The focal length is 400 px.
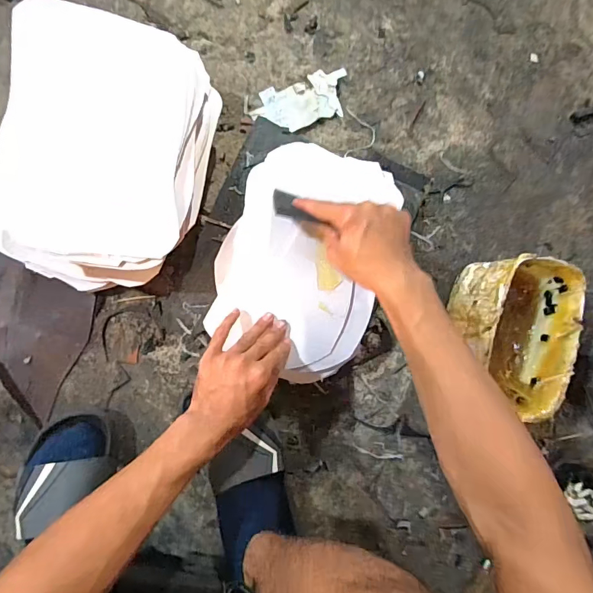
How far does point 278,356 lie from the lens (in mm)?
477

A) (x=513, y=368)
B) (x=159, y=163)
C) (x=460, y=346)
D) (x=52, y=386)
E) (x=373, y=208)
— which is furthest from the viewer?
(x=513, y=368)

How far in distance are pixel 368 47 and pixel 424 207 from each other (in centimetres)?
25.5

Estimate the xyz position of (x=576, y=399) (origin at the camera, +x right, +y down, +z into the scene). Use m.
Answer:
(0.432, 0.159, 0.655)

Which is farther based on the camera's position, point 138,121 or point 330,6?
point 330,6

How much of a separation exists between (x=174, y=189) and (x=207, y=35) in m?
0.265

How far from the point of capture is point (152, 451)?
386 millimetres

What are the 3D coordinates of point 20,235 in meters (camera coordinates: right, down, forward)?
(-0.322, -0.072, 0.446)

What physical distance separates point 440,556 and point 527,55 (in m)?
0.783

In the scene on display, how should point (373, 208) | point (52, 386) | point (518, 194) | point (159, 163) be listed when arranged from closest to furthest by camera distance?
point (373, 208) → point (159, 163) → point (52, 386) → point (518, 194)

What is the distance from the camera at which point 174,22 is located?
0.536 meters

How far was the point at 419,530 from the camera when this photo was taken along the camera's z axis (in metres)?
0.609

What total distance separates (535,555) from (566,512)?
52 millimetres

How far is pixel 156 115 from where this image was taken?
0.453m

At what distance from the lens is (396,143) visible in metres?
0.610

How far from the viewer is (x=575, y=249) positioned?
26.84 inches

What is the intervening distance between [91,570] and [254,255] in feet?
1.139

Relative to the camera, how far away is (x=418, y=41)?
61.4 cm

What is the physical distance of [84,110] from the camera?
17.08 inches

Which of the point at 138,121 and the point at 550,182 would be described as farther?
the point at 550,182

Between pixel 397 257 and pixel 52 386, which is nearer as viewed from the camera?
pixel 397 257

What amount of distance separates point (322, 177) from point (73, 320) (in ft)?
1.234

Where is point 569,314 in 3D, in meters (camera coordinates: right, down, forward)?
(0.345, 0.022, 0.533)
